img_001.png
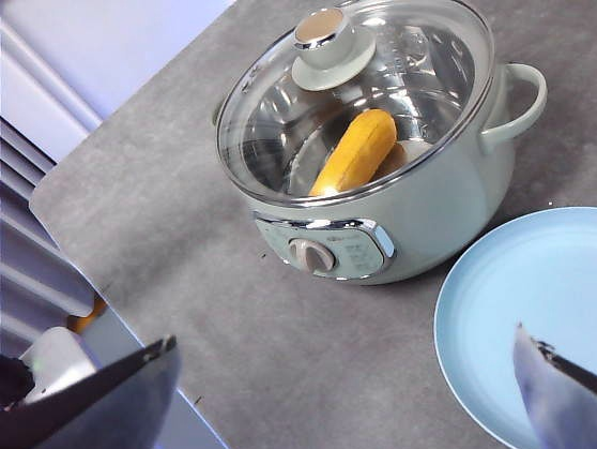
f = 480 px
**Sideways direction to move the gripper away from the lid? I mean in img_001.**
left

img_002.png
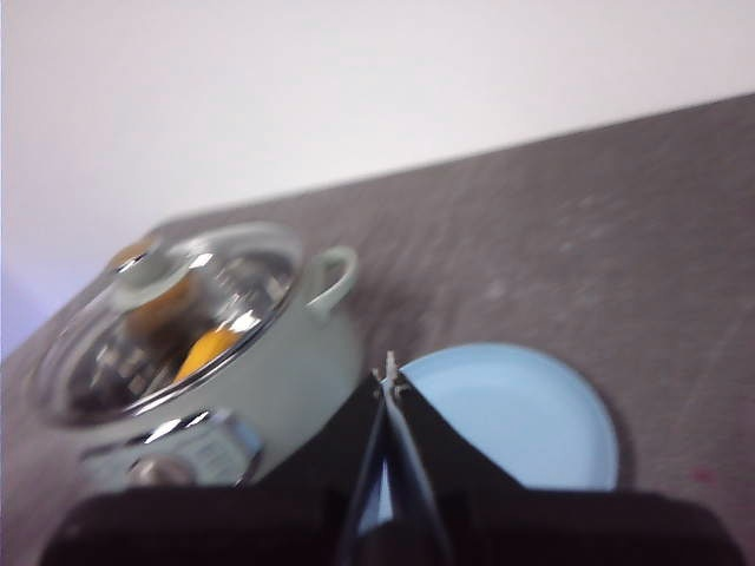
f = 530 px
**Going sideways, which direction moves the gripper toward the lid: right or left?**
left

